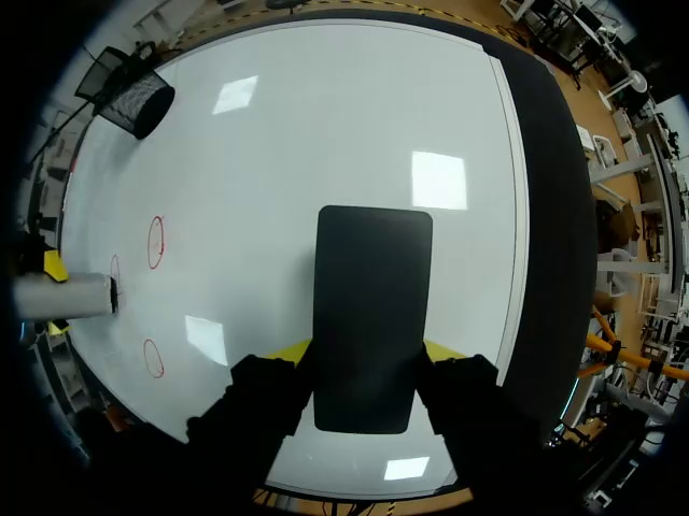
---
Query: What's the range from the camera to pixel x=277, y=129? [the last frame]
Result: 15.7 cm
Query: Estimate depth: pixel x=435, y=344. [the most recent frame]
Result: 9.6 cm
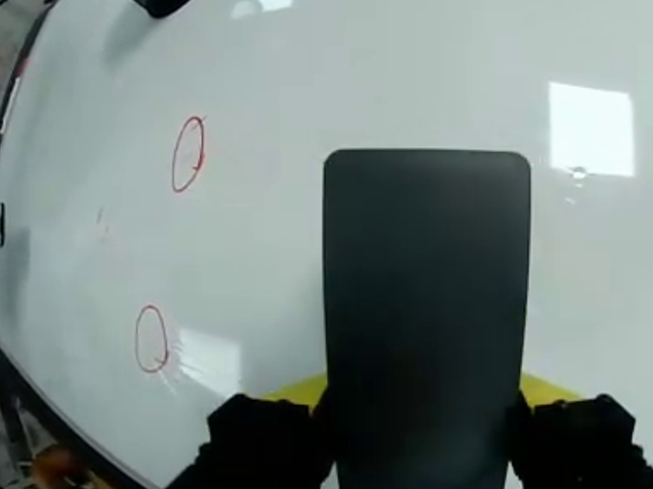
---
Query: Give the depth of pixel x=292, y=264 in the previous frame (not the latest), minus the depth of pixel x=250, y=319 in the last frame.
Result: -5.3 cm
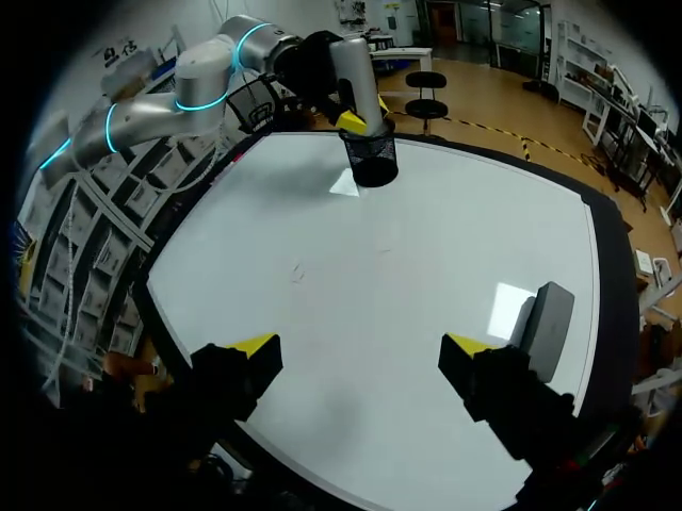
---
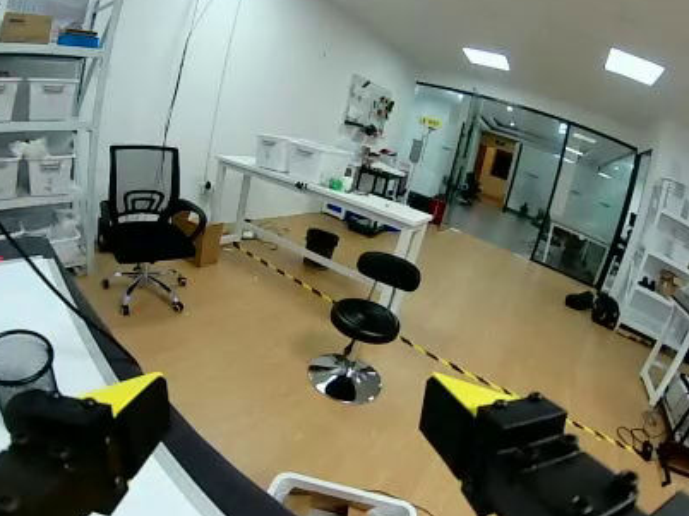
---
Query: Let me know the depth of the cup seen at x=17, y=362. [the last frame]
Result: 25.3 cm
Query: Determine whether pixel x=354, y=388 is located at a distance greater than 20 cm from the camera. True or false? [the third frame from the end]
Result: false
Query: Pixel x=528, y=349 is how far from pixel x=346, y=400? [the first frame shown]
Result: 18.6 cm
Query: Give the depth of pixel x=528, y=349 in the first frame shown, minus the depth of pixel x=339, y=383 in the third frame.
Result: -6.1 cm
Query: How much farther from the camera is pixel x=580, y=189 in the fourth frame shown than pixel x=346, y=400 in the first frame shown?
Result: 473.4 cm
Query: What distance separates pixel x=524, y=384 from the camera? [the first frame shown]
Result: 16.2 cm
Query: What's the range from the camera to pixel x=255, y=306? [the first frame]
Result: 15.8 cm
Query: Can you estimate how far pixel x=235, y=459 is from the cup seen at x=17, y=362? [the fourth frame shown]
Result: 104.6 cm
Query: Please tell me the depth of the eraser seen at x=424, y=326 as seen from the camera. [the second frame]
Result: 8.0 cm
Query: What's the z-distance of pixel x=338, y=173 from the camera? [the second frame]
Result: 8.3 cm
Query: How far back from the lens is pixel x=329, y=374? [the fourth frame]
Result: 170.4 cm
